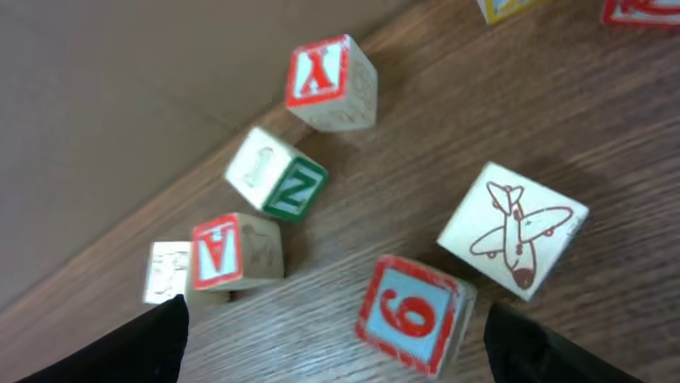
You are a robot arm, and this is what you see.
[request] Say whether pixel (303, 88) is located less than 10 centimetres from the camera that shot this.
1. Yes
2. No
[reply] 2.
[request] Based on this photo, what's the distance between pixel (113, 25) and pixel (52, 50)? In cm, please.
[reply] 2.6 centimetres
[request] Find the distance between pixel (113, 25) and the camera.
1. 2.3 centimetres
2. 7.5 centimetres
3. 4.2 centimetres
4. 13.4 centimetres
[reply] 4.
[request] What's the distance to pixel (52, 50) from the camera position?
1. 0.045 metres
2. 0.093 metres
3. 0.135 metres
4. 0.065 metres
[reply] 3.
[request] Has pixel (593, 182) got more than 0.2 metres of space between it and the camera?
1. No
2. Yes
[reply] 1.
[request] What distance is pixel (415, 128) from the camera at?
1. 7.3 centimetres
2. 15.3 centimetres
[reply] 2.
